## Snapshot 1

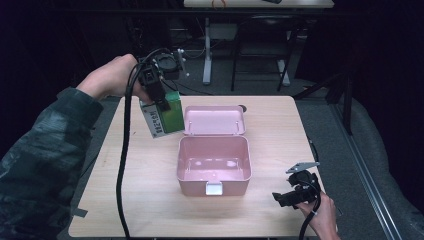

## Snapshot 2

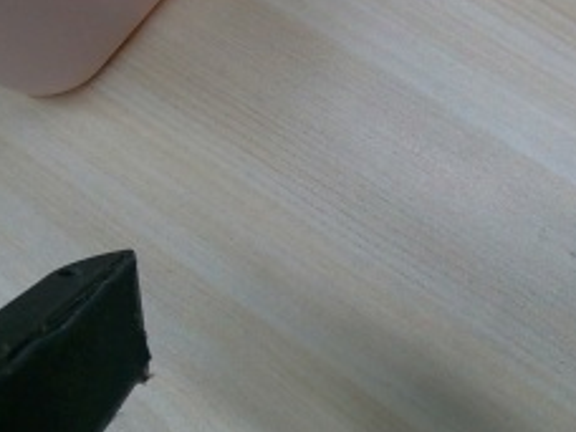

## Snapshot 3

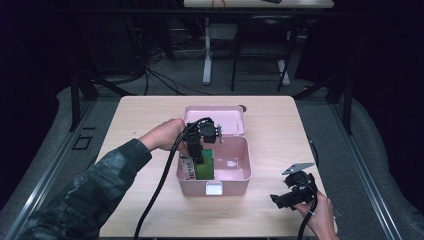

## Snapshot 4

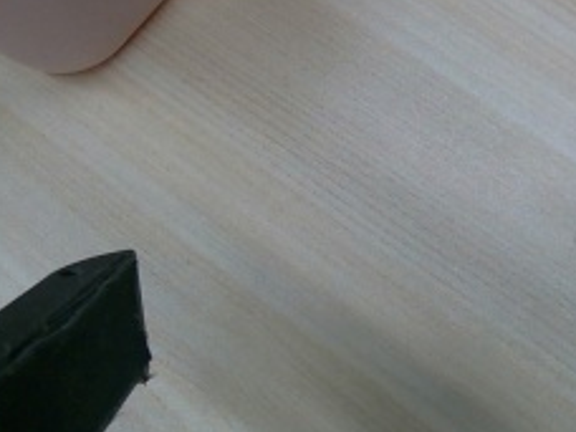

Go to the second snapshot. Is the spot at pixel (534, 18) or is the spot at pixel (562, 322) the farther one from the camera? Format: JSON {"result": "spot at pixel (534, 18)"}
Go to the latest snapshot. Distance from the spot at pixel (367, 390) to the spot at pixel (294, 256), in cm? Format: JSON {"result_cm": 3.9}
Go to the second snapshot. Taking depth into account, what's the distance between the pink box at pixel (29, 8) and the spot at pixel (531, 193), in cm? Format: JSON {"result_cm": 16.5}
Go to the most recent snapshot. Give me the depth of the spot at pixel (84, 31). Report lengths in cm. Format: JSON {"result_cm": 16.7}
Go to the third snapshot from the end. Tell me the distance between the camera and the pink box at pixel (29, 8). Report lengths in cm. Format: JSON {"result_cm": 18.7}
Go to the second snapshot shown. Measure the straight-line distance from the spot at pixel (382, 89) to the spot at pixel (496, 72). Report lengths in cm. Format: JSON {"result_cm": 3.5}
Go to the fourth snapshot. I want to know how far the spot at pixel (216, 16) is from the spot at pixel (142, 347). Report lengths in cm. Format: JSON {"result_cm": 11.0}
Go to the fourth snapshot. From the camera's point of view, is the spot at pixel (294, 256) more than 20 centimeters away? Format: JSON {"result": false}
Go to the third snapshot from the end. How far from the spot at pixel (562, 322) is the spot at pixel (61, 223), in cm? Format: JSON {"result_cm": 14.1}
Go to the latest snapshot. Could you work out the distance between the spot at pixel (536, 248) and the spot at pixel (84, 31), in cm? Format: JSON {"result_cm": 14.0}
